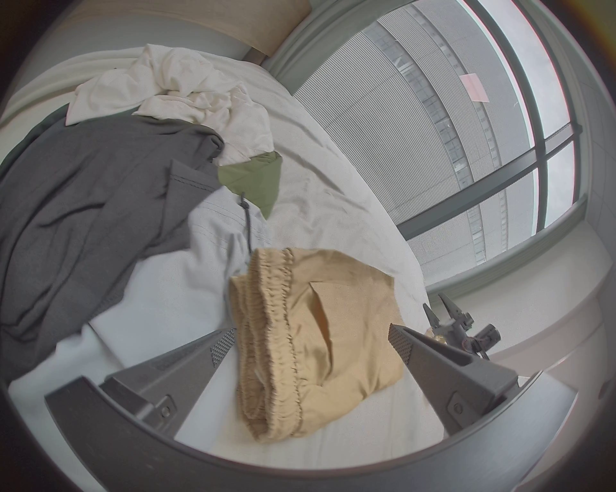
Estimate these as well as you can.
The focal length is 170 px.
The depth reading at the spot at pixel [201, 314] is 4.0 in.
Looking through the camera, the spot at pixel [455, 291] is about 55.4 in away.
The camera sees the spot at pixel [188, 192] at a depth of 4.6 in.
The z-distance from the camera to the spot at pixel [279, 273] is 5.1 in.
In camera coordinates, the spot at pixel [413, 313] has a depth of 22.6 in.
